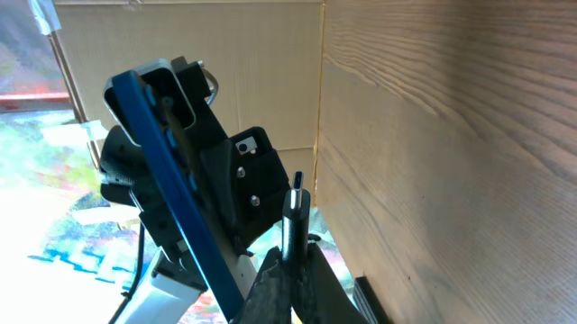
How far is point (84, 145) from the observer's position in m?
0.745

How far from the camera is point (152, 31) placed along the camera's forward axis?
2.128 ft

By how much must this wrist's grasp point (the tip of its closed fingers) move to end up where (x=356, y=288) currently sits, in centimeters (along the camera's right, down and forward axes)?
(14.8, 23.3, 51.4)

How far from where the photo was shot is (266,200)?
7.83 inches

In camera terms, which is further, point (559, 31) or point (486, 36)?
point (486, 36)

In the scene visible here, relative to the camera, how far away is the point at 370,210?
0.548 meters

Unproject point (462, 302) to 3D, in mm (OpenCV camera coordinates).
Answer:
(204, 165, 336)

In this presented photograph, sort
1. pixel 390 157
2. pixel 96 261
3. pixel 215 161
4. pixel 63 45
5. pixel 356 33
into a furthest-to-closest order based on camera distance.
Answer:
pixel 96 261
pixel 63 45
pixel 356 33
pixel 390 157
pixel 215 161

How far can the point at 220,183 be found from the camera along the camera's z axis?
0.165 metres

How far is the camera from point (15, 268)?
34.34 inches

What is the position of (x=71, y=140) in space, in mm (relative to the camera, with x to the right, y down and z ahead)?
(-539, -49, 730)

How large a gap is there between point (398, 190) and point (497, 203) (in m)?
0.174

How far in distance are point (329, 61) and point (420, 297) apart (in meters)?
0.515

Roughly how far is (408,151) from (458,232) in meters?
0.127

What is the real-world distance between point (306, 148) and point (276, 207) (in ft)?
2.193

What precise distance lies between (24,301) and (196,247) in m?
1.212

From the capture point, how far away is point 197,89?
19.1 cm

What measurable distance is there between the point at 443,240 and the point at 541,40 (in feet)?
0.769

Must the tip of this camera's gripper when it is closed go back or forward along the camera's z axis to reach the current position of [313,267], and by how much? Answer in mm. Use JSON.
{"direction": "back", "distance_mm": 20}

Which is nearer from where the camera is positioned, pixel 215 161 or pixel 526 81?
pixel 215 161

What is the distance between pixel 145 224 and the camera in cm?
19.1

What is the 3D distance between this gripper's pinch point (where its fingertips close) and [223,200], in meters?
0.069

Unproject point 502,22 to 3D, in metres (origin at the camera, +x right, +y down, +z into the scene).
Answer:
(0.190, -0.122, 0.254)

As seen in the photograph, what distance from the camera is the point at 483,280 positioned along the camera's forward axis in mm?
303

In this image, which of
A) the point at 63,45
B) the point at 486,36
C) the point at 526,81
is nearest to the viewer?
the point at 526,81

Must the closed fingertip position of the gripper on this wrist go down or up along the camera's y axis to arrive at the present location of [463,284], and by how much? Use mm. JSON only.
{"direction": "down", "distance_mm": 108}
